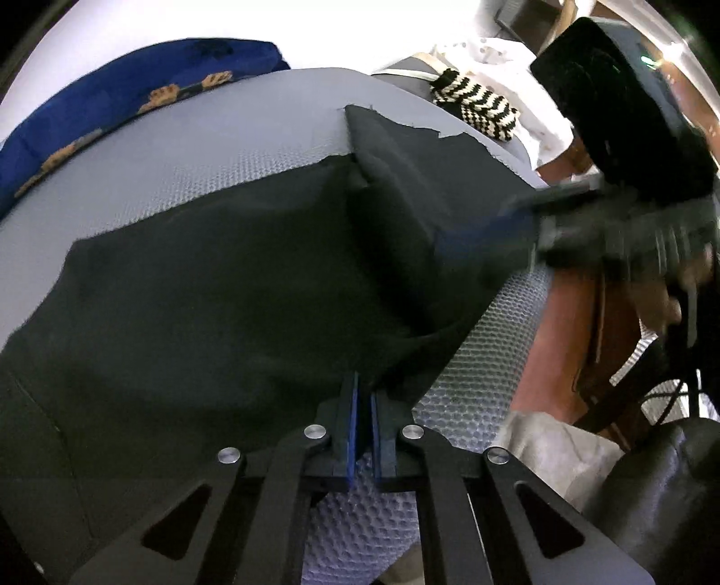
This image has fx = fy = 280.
The depth of point 162,260 is 14.3 centimeters.
Along the camera's viewing axis, point 338,267 is 16.0 centimeters out.
In the real scene, point 247,368 and point 338,267 are separated by 7.7 centimeters, point to point.
From the viewpoint of this photo, point 387,448 is 6.9 centimeters away.
The segment joining point 162,260 and point 181,456 has a length of 11.9 centimeters.
Measured point to point, point 387,448 and point 290,169 are 22.0 centimeters apart.
